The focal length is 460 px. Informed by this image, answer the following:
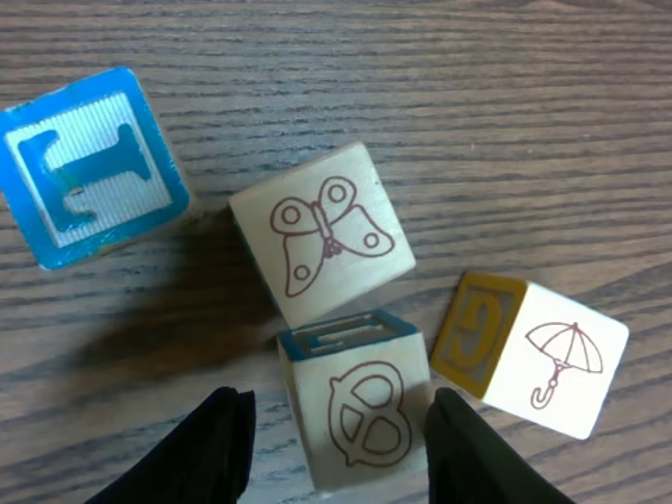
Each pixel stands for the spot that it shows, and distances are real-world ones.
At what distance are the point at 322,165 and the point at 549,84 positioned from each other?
0.086 m

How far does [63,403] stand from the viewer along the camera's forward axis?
0.109 meters

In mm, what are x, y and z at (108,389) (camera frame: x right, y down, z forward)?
(-56, 34, 111)

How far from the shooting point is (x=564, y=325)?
0.345 ft

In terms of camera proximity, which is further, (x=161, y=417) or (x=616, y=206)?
(x=616, y=206)

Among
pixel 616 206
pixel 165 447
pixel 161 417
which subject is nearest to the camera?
pixel 165 447

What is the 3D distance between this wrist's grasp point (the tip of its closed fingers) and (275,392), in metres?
0.028

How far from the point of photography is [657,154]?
145 millimetres

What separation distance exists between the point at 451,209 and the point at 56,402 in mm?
114

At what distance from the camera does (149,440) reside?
11.3cm

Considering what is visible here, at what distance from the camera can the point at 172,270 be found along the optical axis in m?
0.113

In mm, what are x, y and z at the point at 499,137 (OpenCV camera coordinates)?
(47, -33, 132)

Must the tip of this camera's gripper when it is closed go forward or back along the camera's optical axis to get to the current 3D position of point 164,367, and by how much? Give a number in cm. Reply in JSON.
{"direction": "forward", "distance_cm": 1.8}

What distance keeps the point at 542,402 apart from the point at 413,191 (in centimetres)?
6.2

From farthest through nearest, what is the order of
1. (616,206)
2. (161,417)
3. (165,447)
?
(616,206), (161,417), (165,447)

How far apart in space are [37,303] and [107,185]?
45 mm

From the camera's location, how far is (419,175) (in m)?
0.128

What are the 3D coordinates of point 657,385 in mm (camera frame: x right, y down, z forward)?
(104, 43, 148)

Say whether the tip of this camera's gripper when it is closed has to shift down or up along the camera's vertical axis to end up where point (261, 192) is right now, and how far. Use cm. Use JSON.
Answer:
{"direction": "up", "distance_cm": 4.6}

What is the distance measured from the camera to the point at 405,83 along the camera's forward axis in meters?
0.126

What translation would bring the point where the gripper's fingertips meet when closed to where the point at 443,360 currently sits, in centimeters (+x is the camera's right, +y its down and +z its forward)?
(3.2, -0.5, 2.8)

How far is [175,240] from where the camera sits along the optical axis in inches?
4.45

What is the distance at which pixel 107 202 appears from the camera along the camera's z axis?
83mm

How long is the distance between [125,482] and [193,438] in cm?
1.3

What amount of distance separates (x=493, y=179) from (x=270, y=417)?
3.59 inches
